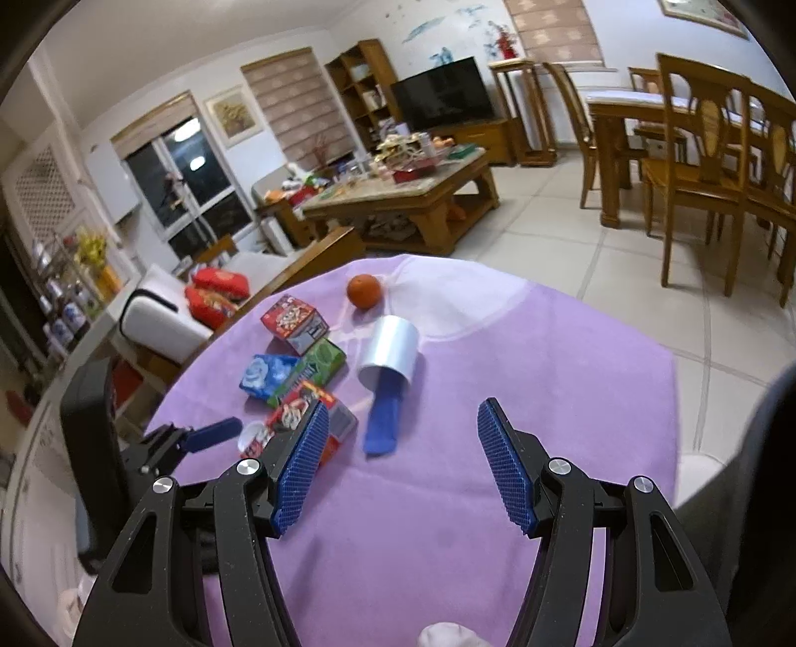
[request] Which of the TV and the orange ball is at the front, depth-wise? Tell me briefly.
[reply] It looks like the orange ball is nearer.
[request] How wide does the hand have to open to take the orange ball? I need it in metres. Tell me briefly.
[reply] Somewhere near 0.04 m.
[request] Estimate, in the real 3D scene, the distance from the orange ball seen at (x=363, y=290) to the TV seen at (x=446, y=95). I need it in metres. Tell me briefly.
[reply] Estimated: 3.47 m.
